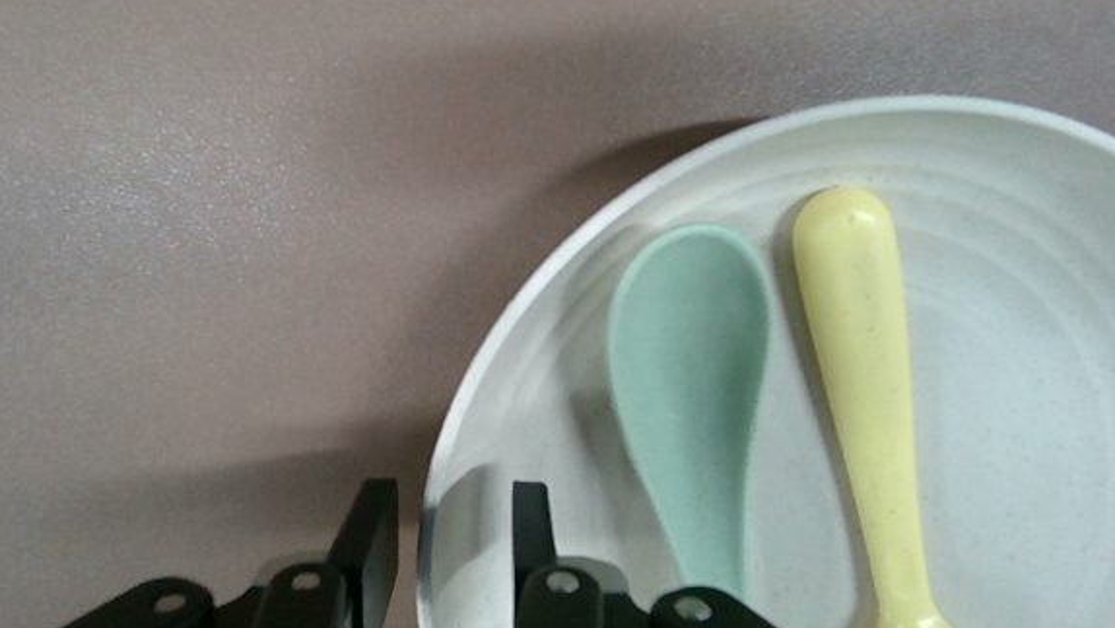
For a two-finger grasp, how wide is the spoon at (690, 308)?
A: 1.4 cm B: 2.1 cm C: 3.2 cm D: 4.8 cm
C
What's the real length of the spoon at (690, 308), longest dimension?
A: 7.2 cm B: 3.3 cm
A
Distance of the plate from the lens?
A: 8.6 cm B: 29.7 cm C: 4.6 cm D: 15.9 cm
D
